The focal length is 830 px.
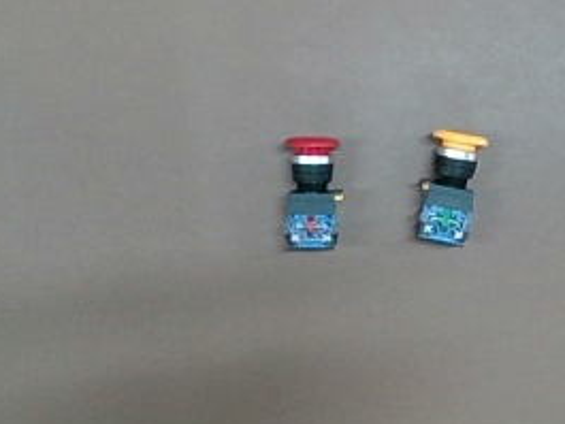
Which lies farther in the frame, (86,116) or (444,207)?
(86,116)

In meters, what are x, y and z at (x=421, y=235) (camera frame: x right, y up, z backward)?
(0.097, -0.016, -0.568)

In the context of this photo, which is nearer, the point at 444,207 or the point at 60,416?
the point at 444,207

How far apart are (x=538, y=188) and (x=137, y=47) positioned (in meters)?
0.305

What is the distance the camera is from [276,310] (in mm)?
604

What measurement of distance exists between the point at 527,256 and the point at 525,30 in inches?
6.38

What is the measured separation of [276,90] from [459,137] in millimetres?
135

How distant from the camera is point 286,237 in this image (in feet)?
1.965

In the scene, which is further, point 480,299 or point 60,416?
point 60,416

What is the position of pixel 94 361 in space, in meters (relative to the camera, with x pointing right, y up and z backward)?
(-0.135, -0.108, -0.621)

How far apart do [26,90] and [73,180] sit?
7.3 cm

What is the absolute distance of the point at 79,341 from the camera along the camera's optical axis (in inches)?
24.47

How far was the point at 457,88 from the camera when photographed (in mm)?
578

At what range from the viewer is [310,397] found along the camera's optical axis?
60.6cm

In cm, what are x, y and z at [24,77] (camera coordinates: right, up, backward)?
(-18.4, 9.7, -61.2)

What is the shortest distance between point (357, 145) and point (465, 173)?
0.265 feet

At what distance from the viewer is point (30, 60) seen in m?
0.610

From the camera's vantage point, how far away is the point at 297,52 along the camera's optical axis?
589 mm

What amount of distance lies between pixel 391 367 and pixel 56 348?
0.244 m

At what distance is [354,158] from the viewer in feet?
1.936

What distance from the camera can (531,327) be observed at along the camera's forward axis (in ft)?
1.919
